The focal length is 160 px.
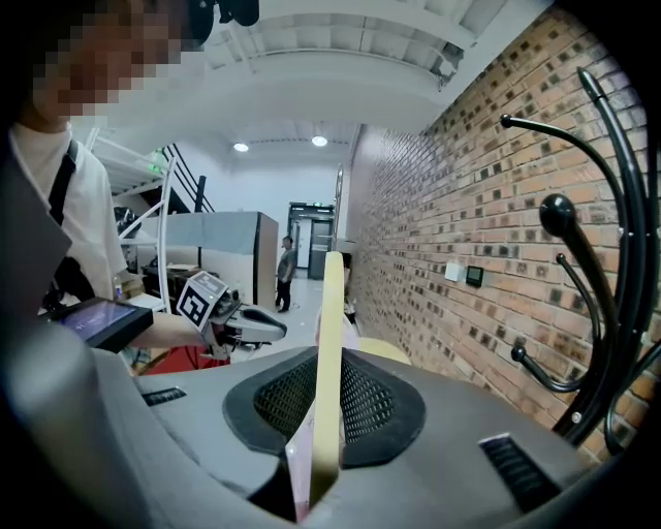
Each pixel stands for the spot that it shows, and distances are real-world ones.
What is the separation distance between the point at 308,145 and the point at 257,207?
3832 mm

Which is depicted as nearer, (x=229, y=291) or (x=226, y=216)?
(x=229, y=291)

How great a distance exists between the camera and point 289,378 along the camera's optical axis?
6.7cm

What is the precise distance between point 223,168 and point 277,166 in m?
2.449

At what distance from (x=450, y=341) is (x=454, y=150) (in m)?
1.161

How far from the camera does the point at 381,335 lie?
1780 millimetres

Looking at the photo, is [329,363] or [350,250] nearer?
[329,363]

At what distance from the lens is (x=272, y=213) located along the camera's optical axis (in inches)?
262.61

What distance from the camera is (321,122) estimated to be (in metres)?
4.880

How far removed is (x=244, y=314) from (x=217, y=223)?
84.49 inches

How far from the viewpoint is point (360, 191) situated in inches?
151.11

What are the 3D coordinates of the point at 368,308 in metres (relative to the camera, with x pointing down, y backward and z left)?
(0.707, -2.480, -0.656)

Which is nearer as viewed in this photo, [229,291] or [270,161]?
[229,291]

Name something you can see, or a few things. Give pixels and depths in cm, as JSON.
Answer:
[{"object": "hall", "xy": [284, 271], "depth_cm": 341.6}]

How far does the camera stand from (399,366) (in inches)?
2.81

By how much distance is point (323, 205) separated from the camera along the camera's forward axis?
22.211 ft

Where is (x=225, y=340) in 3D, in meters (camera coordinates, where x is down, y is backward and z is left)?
(0.141, -0.247, 0.194)

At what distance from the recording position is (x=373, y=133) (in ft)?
8.675
